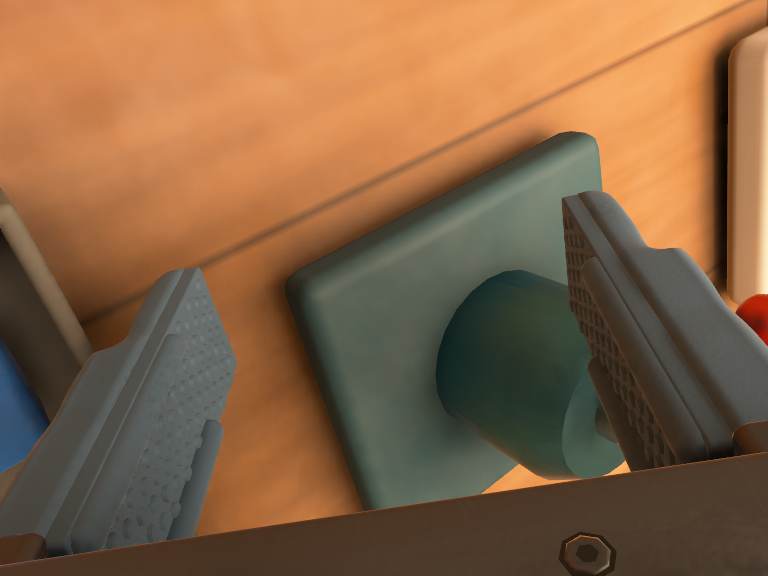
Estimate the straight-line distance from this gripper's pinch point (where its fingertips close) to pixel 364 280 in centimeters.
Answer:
3.1

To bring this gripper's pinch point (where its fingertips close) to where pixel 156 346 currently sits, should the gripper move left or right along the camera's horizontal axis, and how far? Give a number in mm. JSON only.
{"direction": "left", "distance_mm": 43}

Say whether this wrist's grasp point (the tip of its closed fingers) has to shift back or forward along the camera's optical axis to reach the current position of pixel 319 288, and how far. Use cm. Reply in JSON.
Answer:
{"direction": "forward", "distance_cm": 2.4}

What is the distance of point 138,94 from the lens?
159mm

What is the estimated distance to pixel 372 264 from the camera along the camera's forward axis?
0.185 meters

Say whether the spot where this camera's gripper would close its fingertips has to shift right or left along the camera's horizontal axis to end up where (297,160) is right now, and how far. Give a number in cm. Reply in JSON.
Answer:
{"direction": "left", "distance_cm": 2.5}

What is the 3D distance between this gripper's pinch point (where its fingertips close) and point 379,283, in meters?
0.033

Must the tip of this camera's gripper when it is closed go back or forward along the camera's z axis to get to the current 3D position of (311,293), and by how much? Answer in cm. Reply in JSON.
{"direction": "forward", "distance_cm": 2.4}

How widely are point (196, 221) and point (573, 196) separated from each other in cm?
9.6

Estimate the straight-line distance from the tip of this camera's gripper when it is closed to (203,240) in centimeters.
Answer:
5.6

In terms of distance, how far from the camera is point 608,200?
0.444 ft

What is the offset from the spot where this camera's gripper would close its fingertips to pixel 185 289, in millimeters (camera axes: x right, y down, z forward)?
(-43, 1, -12)

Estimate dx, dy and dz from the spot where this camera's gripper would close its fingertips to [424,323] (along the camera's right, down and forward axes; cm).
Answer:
(1.1, 1.1, 4.7)

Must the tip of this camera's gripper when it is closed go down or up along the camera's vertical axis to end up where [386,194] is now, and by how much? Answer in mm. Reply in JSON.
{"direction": "up", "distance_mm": 28}

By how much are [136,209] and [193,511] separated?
81 mm

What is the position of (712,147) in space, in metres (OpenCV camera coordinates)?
(0.148, -0.064, 0.303)

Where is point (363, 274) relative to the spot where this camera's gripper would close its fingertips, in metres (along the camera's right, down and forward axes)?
(-0.007, -0.003, 0.030)

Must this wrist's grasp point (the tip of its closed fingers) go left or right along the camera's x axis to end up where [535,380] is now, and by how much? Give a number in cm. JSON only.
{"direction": "right", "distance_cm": 3.9}

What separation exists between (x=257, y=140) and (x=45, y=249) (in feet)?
0.194

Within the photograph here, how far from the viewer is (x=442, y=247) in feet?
0.644
